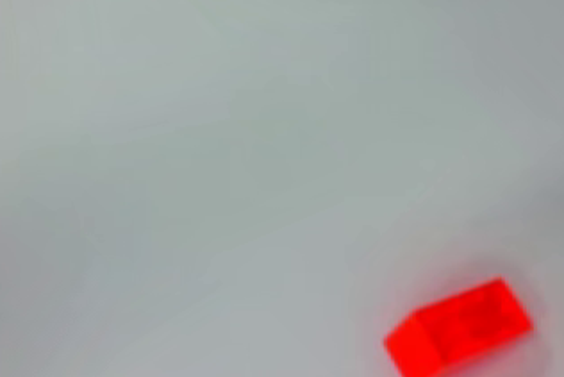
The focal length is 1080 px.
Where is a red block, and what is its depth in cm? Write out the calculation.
Location: (457, 331)
Edges: (394, 360), (516, 299)
Apparent size = √((516 - 394)² + (360 - 299)²) = 136 px
True size ≈ 3.5 cm
Depth = focal length · true size / apparent size = 1080 · 3.5 / 136 = 27.8 cm
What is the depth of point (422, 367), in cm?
27.2
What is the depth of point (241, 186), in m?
0.312
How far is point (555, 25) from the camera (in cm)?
31.1
